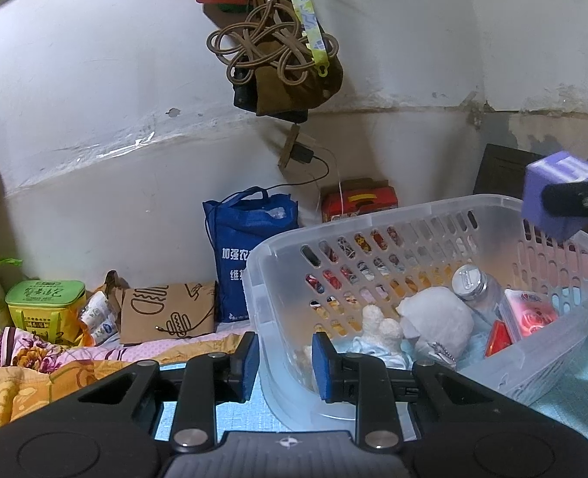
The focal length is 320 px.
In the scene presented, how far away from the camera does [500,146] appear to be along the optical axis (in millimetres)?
1059

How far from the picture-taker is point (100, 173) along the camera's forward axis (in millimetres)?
818

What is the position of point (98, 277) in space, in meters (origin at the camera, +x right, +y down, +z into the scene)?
(-0.630, 0.113, 0.901)

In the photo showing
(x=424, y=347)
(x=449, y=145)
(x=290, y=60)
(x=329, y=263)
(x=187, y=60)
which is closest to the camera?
(x=424, y=347)

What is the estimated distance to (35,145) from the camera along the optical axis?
723 mm

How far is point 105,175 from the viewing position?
824 mm

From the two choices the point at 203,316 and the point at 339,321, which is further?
the point at 203,316

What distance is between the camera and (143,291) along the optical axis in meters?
0.945

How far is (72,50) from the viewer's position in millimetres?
672

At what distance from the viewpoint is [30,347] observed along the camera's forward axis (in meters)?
0.623

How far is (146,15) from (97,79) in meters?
0.238

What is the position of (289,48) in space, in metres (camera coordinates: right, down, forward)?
(-0.008, -0.437, 0.650)

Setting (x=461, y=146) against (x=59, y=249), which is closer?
(x=59, y=249)

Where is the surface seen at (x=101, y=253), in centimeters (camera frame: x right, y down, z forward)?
(-59.9, 3.3, 88.5)

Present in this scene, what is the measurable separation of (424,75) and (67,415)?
4.154ft

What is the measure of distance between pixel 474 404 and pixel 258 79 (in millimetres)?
749

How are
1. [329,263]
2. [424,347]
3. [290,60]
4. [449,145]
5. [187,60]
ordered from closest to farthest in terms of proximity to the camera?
[424,347] < [329,263] < [290,60] < [187,60] < [449,145]

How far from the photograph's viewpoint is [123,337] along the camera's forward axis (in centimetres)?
84.4

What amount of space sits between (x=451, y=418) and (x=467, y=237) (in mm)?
287

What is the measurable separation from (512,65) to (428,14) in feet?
1.216

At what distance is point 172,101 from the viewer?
827 millimetres

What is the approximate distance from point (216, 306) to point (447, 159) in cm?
99.9

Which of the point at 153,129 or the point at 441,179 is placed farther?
the point at 441,179
